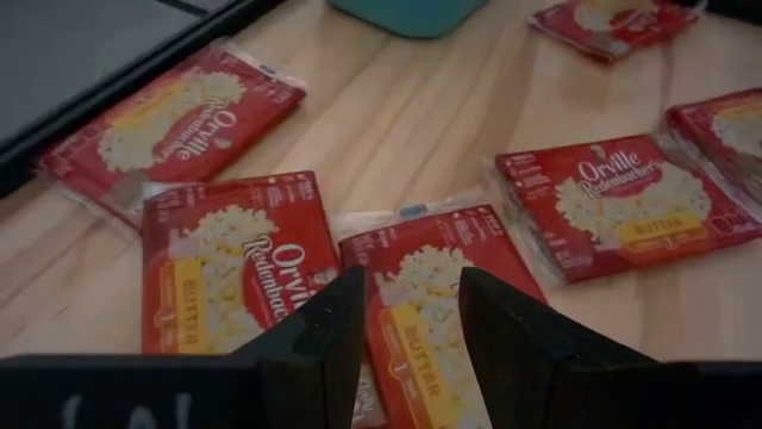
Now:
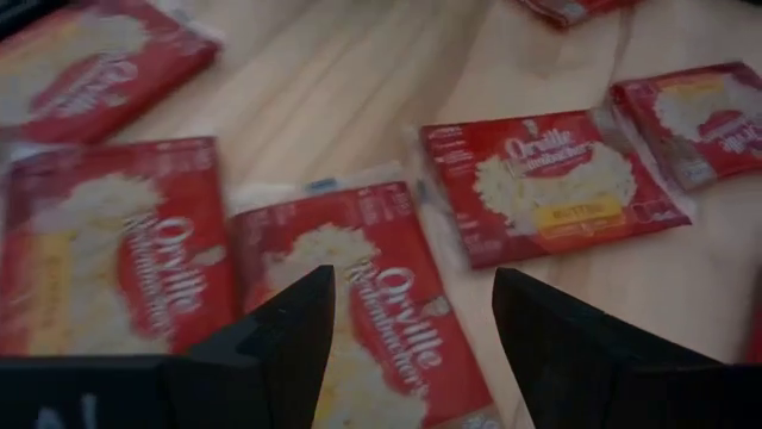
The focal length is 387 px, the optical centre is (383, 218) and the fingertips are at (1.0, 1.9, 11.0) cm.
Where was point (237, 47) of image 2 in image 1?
[319, 93]
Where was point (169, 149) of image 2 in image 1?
[276, 183]
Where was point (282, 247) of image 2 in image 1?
[390, 267]
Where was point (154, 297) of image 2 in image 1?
[282, 314]
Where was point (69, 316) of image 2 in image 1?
[210, 333]
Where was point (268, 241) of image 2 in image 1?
[376, 262]
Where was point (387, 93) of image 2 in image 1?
[458, 128]
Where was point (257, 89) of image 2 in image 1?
[342, 129]
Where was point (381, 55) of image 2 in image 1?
[446, 95]
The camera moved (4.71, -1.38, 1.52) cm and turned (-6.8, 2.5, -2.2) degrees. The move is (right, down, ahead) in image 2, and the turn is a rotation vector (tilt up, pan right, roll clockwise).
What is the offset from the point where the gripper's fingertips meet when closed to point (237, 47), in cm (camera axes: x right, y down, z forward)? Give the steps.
In image 1: (319, 93)
Lens distortion: small
With the camera's turn undone = (319, 93) rotated by (6.8, -2.5, 2.2) degrees = (304, 36)
Shift in x = 304 - 237 = 67 px
Pixels from centre = 304 - 383 = -79 px
Depth = (focal length × move right - pixels from centre × move ahead) / shift = (387 × 4.71 - (-79) × 1.52) / 67 = (1822.77 - (-120.08)) / 67 = 1942.85 / 67 = 29.0 cm
Right of the camera ≈ -11.1 cm
Down from the camera ≈ -12.9 cm
Offset = (right, down, depth) - fingertips = (-11.1, -12.9, 29.0) - (1.0, 1.9, 11.0) = (-12.1, -14.8, 18.0) cm
Between the fingers? no
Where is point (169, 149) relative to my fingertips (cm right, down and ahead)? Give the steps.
In image 1: (276, 183)
Lens distortion: small
With the camera's turn undone = (276, 183) rotated by (6.8, -2.5, 2.2) degrees = (258, 131)
Shift in x = 258 - 169 = 89 px
Pixels from centre = 258 - 383 = -125 px
Depth = (focal length × move right - pixels from centre × move ahead) / shift = (387 × 4.71 - (-125) × 1.52) / 89 = (1822.77 - (-190)) / 89 = 2012.77 / 89 = 22.6 cm
Right of the camera = (x - centre x) × depth / focal length = (169 - 383) × 22.6 / 387 = -12.5 cm
Down from the camera = (y - centre y) × depth / focal length = (149 - 218) × 22.6 / 387 = -4.0 cm
Offset = (right, down, depth) - fingertips = (-12.5, -4.0, 22.6) - (1.0, 1.9, 11.0) = (-13.5, -5.9, 11.6) cm
Between the fingers? no
